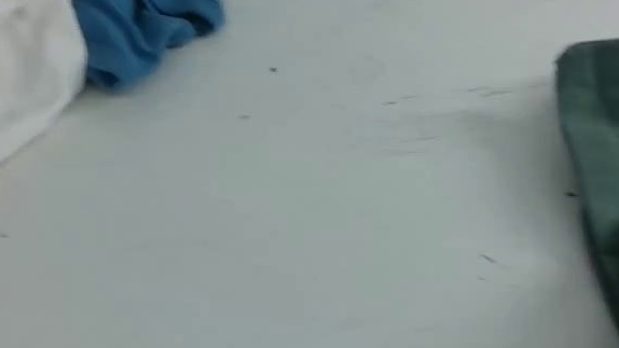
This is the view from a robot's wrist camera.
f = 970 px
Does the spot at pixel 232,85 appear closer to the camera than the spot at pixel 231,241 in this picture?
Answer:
No
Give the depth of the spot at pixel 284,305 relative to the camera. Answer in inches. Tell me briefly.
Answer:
Its depth is about 16.2 inches.
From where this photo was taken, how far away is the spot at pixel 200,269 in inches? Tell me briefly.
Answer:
About 16.9 inches from the camera.
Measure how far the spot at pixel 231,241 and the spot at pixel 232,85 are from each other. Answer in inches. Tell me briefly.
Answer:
Looks like 5.0 inches.
